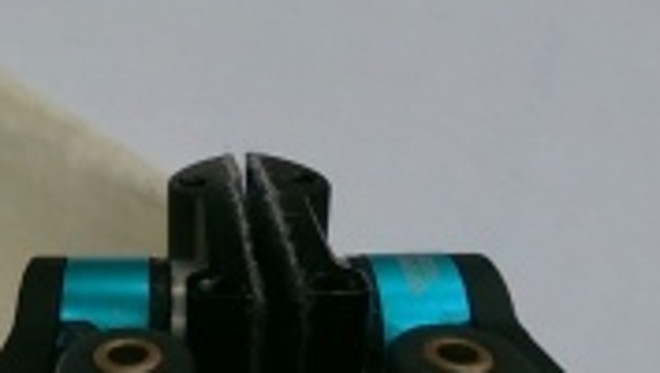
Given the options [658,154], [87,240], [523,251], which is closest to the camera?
[87,240]

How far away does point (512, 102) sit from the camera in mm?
229

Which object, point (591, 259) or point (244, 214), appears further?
point (591, 259)

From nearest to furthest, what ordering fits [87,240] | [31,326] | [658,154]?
1. [31,326]
2. [87,240]
3. [658,154]

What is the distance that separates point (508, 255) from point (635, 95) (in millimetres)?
68

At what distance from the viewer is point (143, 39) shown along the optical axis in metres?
0.212

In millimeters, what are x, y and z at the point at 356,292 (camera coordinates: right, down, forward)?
(2, 10, 81)

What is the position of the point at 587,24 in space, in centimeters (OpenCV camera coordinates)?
(7.1, -4.6, 25.2)

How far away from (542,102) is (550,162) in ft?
0.064

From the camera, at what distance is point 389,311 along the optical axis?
8.4cm

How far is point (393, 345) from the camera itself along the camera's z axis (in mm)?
76

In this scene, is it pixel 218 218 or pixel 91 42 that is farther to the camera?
pixel 91 42

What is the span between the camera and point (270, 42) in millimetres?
221

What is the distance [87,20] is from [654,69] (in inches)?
6.18

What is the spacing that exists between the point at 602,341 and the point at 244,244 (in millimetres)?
128

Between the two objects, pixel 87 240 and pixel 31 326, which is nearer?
pixel 31 326

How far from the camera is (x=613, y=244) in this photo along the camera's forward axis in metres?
0.210

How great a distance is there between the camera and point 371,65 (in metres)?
0.225

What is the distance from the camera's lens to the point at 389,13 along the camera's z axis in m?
0.237

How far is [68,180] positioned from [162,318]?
0.336 ft

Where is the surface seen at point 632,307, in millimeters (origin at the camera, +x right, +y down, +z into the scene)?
(67, 28, 202)

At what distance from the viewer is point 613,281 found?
204mm
